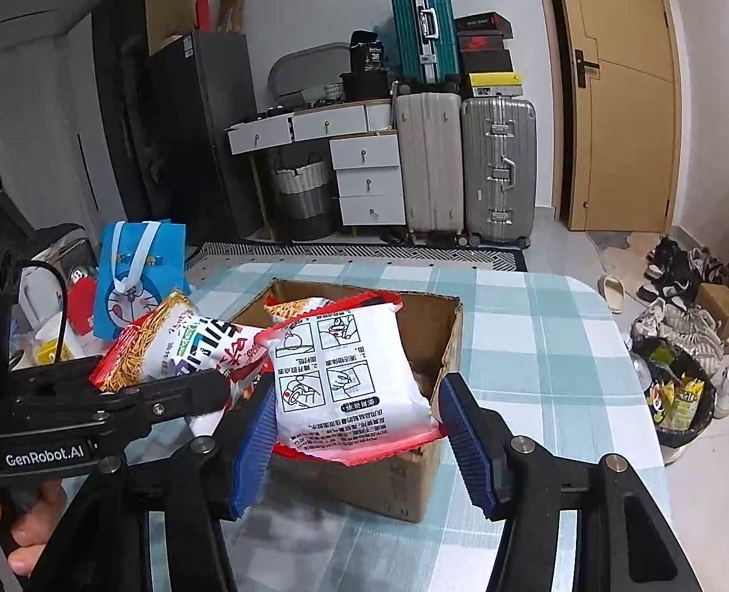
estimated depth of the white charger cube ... No white charger cube in this image
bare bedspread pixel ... Can't see any bare bedspread
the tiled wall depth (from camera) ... Tiled wall not found
blue cartoon bag position in the image ... (136, 275)
